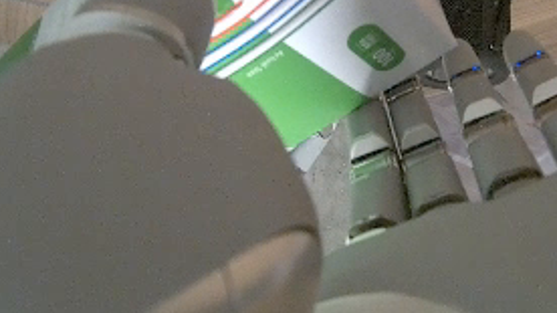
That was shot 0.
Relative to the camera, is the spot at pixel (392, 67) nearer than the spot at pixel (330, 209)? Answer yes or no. Yes
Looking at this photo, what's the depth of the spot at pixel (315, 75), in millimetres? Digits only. 135
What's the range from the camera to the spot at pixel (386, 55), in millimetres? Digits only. 129
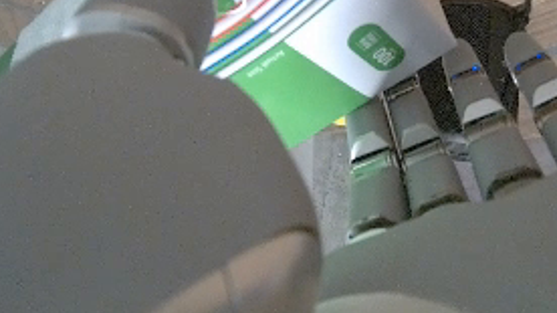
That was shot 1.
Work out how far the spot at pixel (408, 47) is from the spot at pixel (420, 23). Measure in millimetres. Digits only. 9
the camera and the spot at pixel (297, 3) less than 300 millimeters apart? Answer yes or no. Yes
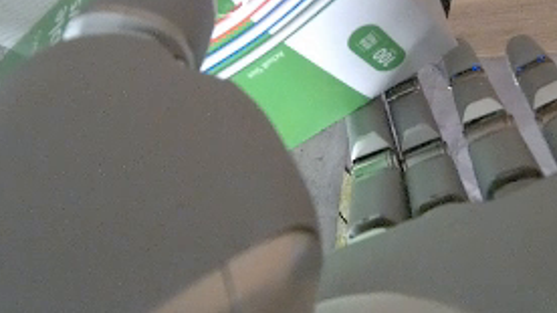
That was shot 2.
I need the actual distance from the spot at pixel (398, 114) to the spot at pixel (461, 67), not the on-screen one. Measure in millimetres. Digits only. 27
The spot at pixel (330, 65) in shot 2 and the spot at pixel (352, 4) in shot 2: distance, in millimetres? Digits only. 21
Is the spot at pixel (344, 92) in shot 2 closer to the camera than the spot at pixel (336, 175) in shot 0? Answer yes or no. Yes
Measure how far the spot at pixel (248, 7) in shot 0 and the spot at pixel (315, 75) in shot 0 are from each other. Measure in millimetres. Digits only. 31
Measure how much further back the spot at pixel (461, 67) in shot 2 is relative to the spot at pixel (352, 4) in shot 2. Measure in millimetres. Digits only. 28
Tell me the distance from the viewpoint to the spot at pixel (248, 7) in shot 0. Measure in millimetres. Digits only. 113
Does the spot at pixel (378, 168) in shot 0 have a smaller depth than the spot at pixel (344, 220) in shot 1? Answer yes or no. Yes
